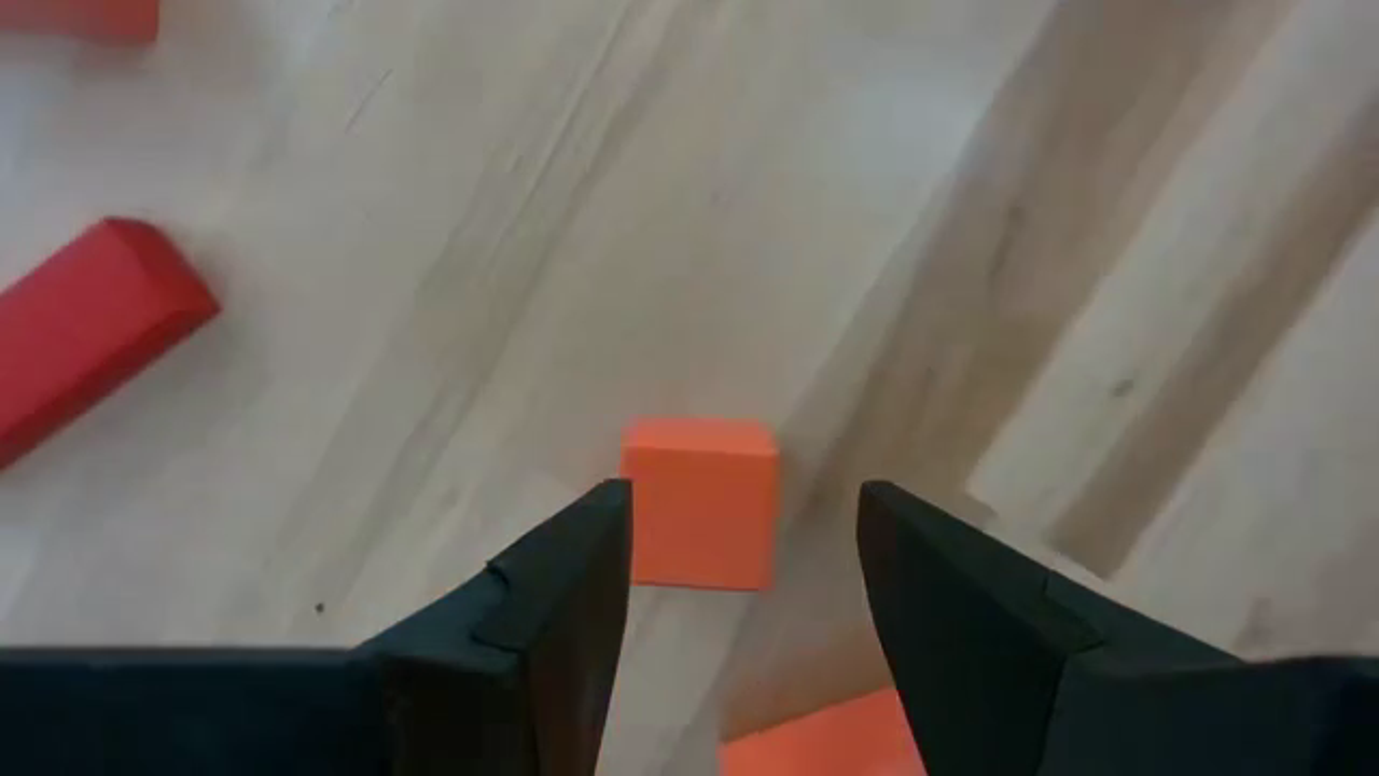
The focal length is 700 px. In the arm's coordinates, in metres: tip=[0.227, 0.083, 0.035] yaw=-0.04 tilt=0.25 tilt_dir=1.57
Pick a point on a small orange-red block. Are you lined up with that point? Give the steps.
Small orange-red block: at (701, 503)
Where the gripper would land: (750, 486)
Offset right in the picture ≈ -0.009 m
Offset up in the picture ≈ -0.002 m
Picture right, in the arm's axes = (cos(yaw), sin(yaw)) = (cos(-0.04), sin(-0.04)) = (0.999, -0.040)
Picture up, in the arm's axes = (-sin(yaw), cos(yaw)) = (0.040, 0.999)
Move = offset right × picture right + offset up × picture up = -0.009 × (0.999, -0.040) + (-0.002) × (0.040, 0.999) = (-0.009, -0.002) m
Goal = tip + move = (0.227, 0.083) + (-0.009, -0.002) = (0.218, 0.081) m
Length of the move = √((-0.009)² + (-0.002)²) = 0.009 m
Lined up (within 0.02 m)? 0.009 < 0.02, so yes
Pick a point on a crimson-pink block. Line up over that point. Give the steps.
Crimson-pink block: at (87, 324)
Where the gripper would land: (750, 486)
Offset right in the picture ≈ -0.137 m
Offset up in the picture ≈ 0.031 m
Picture right, in the arm's axes = (cos(yaw), sin(yaw)) = (cos(-0.04), sin(-0.04)) = (0.999, -0.040)
Picture up, in the arm's axes = (-sin(yaw), cos(yaw)) = (0.040, 0.999)
Move = offset right × picture right + offset up × picture up = -0.137 × (0.999, -0.040) + 0.031 × (0.040, 0.999) = (-0.136, 0.036) m
Goal = tip + move = (0.227, 0.083) + (-0.136, 0.036) = (0.091, 0.119) m
Length of the move = √((-0.136)² + 0.036²) = 0.141 m
Lined up to begin with (within 0.02 m)? 0.141 ≥ 0.02, so no
